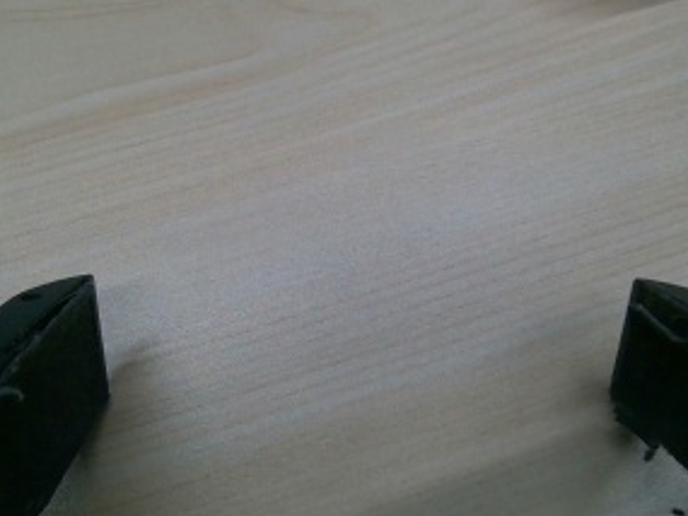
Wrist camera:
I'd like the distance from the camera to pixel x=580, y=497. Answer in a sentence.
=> The depth of pixel x=580, y=497 is 0.092 m.
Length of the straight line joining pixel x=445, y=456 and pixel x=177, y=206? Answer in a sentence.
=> Going straight from pixel x=445, y=456 to pixel x=177, y=206 covers 0.075 m.
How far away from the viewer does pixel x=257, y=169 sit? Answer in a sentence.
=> Pixel x=257, y=169 is at a depth of 0.120 m.
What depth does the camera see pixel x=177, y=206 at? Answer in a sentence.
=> The distance from the camera to pixel x=177, y=206 is 0.114 m.
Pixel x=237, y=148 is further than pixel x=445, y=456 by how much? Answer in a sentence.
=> From the viewpoint, pixel x=237, y=148 is farther than pixel x=445, y=456 by approximately 0.029 m.
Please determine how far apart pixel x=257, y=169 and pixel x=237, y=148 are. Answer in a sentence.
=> Going straight from pixel x=257, y=169 to pixel x=237, y=148 covers 0.008 m.
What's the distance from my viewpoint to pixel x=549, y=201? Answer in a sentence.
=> From the look of it, pixel x=549, y=201 is 0.119 m from the camera.
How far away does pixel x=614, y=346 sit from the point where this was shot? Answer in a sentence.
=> The estimated depth of pixel x=614, y=346 from the camera is 0.104 m.
